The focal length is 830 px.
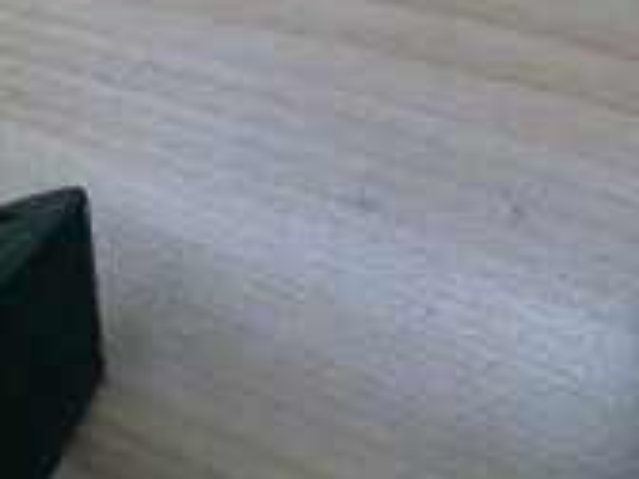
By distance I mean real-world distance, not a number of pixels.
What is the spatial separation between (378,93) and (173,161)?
0.101 feet

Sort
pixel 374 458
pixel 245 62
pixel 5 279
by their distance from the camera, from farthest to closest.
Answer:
1. pixel 245 62
2. pixel 374 458
3. pixel 5 279

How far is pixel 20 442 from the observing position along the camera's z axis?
7.4cm

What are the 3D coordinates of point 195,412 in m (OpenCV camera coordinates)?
(-0.015, 0.021, 0.101)

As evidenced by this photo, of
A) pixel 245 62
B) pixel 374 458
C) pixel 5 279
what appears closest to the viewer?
pixel 5 279

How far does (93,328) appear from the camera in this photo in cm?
9.3

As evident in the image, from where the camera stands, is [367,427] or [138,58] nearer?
[367,427]

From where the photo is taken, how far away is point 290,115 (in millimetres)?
118

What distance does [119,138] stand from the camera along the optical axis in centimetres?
11.7

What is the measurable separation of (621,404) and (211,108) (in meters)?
0.068

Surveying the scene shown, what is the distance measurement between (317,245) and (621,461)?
46 mm

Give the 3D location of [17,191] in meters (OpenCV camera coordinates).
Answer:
(-0.041, -0.007, 0.114)

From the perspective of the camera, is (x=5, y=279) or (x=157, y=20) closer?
(x=5, y=279)

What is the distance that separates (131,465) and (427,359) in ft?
0.123

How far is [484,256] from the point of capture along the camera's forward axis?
0.354ft

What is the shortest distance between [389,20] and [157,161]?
0.041 m

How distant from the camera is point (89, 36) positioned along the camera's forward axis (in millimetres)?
125

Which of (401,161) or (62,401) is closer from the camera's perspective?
(62,401)

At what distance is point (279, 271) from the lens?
10.8 cm

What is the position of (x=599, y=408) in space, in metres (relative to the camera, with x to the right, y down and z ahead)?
(0.034, 0.020, 0.099)

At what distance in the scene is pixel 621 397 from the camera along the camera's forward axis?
0.100 metres

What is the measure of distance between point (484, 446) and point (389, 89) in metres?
0.052

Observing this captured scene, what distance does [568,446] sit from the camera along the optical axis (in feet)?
0.319
